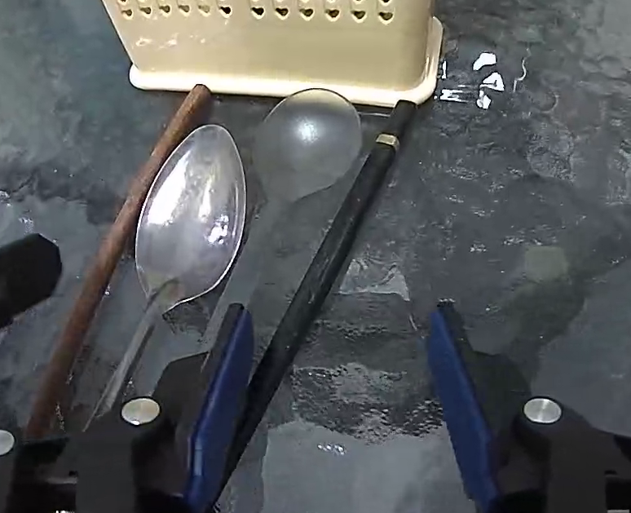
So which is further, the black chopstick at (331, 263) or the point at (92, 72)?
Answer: the point at (92, 72)
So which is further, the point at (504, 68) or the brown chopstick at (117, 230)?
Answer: the point at (504, 68)
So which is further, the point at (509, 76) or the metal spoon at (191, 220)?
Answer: the point at (509, 76)
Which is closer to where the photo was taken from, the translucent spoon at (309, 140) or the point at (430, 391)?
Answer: the point at (430, 391)
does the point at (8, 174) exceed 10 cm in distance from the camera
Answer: yes
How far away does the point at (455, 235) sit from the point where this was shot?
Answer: around 14.9 cm
